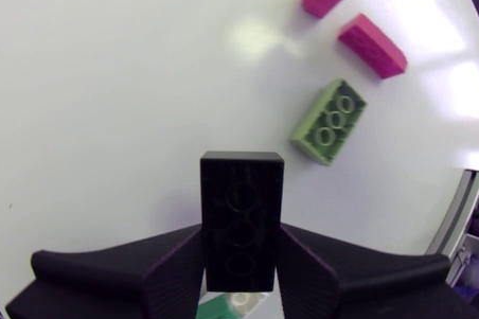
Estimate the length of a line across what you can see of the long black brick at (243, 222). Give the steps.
True span ≈ 3.3 cm
Endpoints: (201, 222), (279, 222)
Span in pixels = 279 - 201 = 78 px
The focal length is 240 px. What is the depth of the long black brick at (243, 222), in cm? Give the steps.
Distance = focal length · true span / span in pixels = 240 · 3.3 / 78 = 10.2 cm
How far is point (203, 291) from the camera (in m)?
0.180
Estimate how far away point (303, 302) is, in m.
0.063
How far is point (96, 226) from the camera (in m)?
0.161
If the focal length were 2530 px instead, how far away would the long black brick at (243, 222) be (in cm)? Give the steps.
Distance = focal length · true span / span in pixels = 2530 · 3.3 / 78 = 107.0 cm
